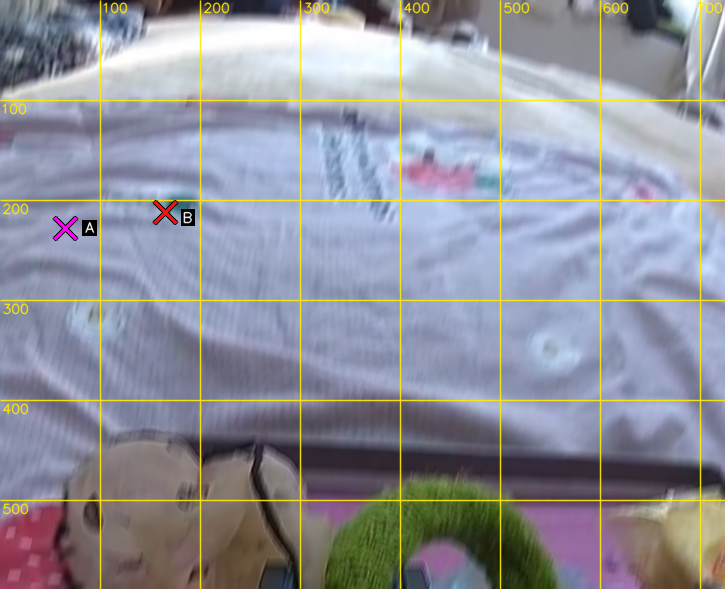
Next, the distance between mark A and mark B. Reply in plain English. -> Best guess: 7.5 cm.
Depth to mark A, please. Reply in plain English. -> It's about 38.6 cm away.
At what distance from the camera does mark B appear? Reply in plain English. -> Depth: 41.6 cm.
